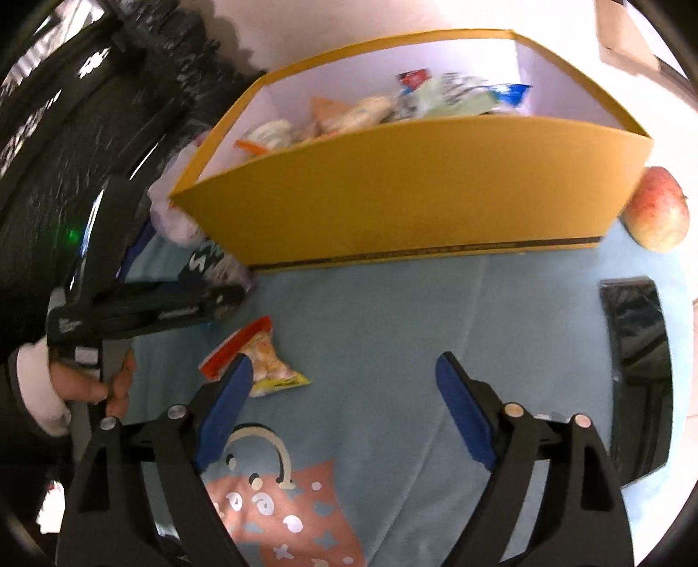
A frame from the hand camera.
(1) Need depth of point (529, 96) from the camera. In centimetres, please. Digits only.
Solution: 19.4
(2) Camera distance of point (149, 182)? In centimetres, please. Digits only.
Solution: 32.5
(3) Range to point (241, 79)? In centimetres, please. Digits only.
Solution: 30.9
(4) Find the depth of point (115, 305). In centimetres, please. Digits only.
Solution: 11.0
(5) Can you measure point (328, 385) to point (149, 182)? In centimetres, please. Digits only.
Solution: 41.4
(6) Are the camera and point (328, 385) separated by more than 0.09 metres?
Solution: yep
